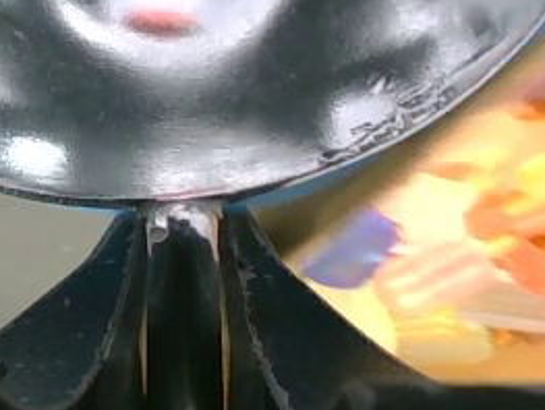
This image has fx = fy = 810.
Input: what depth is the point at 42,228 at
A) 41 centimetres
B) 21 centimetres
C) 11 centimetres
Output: B) 21 centimetres
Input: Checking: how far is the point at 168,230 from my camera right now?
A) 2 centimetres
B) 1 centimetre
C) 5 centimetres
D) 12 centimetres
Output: D) 12 centimetres
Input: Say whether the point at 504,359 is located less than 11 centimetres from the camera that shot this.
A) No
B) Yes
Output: A) No
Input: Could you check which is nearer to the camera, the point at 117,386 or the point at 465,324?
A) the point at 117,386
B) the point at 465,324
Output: A) the point at 117,386
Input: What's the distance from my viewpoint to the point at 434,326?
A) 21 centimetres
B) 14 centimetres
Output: A) 21 centimetres
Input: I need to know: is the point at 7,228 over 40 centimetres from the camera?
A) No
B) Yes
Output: A) No
